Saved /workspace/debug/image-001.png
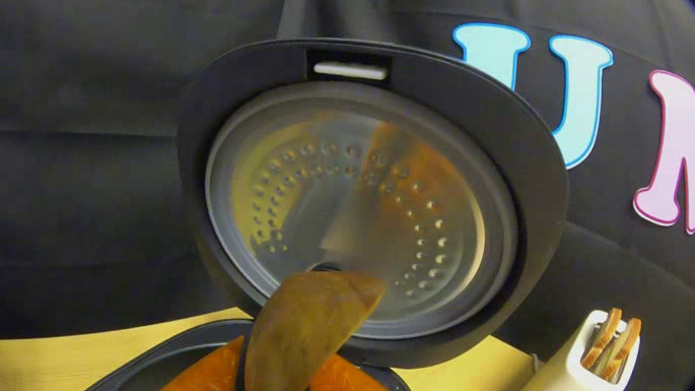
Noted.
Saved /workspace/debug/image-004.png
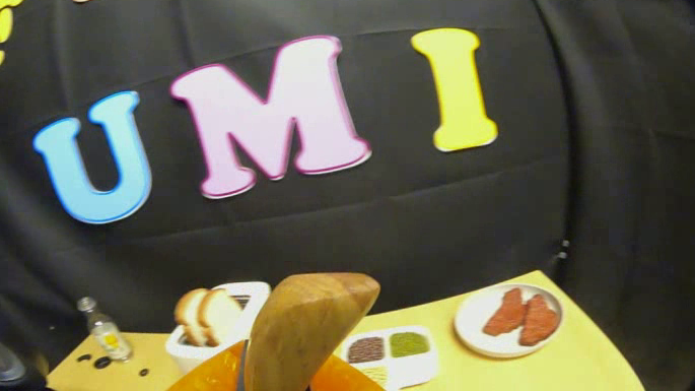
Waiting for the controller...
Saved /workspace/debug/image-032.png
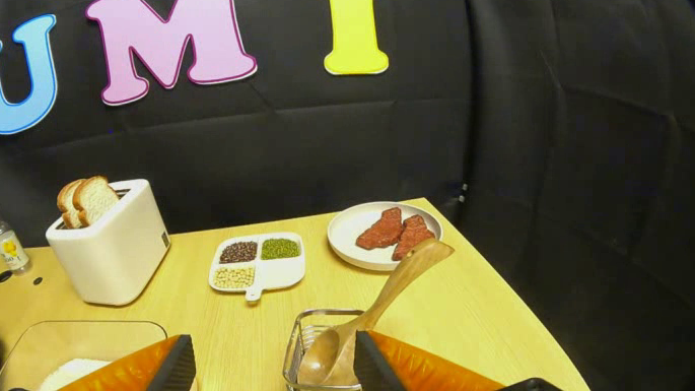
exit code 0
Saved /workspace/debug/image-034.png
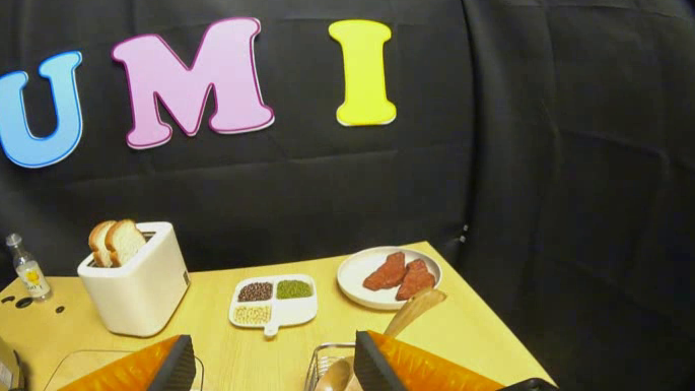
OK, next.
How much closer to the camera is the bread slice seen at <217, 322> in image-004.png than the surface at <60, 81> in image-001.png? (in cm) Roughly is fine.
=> 16cm
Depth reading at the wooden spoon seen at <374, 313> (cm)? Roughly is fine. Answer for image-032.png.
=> 26cm
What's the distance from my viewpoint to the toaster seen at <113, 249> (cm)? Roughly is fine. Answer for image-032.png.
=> 37cm
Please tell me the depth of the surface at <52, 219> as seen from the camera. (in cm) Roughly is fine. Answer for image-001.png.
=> 65cm
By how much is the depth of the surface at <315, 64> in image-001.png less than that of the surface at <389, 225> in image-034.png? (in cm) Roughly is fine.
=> 80cm
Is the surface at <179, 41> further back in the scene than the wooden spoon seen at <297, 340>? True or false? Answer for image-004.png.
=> True
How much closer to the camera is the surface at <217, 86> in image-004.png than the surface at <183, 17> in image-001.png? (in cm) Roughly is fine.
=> 17cm
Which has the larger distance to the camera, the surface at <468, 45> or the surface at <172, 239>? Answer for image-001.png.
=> The surface at <172, 239>
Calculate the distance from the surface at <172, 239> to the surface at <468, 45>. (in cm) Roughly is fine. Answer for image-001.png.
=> 112cm
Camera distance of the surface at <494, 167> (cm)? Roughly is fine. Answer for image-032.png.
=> 87cm
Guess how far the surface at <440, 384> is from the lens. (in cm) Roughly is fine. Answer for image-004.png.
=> 41cm
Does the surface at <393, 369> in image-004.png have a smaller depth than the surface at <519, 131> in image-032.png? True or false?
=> True
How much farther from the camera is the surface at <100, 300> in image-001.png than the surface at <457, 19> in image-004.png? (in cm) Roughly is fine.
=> 18cm
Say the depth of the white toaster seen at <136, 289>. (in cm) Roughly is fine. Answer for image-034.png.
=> 41cm
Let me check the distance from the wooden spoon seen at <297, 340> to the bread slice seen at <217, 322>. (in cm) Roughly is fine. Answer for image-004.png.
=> 39cm
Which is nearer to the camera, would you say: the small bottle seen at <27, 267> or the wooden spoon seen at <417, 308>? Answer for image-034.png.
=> The wooden spoon
